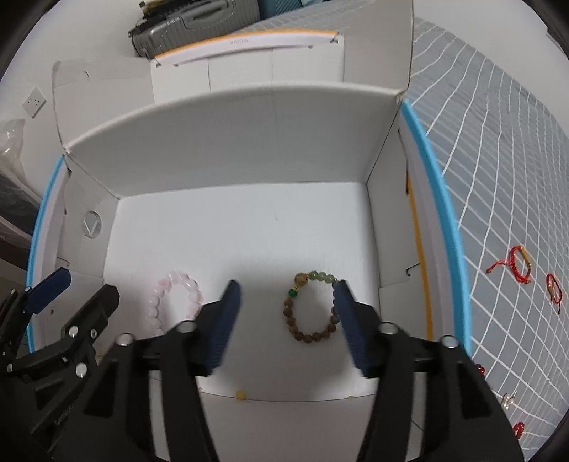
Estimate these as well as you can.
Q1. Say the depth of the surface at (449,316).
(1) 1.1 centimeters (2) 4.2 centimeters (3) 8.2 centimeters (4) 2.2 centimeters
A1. 3

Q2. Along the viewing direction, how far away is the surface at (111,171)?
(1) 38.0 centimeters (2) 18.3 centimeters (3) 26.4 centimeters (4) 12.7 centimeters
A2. 2

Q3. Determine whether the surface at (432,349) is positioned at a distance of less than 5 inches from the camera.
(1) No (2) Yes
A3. 2

